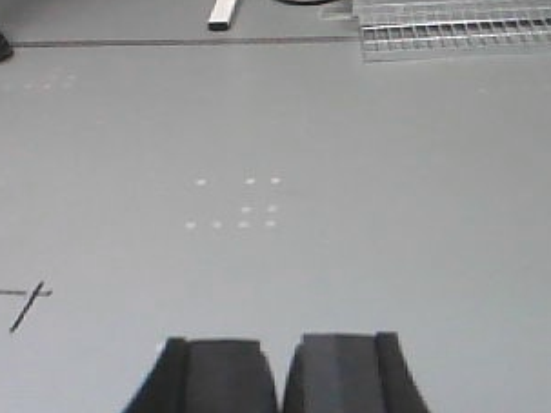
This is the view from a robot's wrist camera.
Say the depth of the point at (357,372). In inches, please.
5.3 inches

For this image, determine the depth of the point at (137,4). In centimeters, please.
282.0 centimeters

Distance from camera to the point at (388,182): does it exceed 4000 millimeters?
no

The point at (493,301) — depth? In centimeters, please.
150.1 centimeters

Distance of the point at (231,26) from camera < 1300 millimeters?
no

